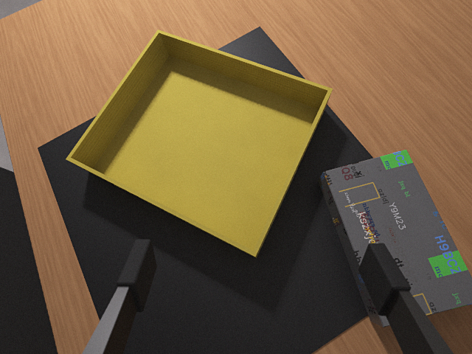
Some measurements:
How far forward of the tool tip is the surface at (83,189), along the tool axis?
193 millimetres

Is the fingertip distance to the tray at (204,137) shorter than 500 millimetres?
Yes

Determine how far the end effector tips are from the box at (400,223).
205 millimetres

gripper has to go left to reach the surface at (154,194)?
Yes

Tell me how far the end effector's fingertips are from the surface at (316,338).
203 millimetres

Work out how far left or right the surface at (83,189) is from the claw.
199 millimetres to the left

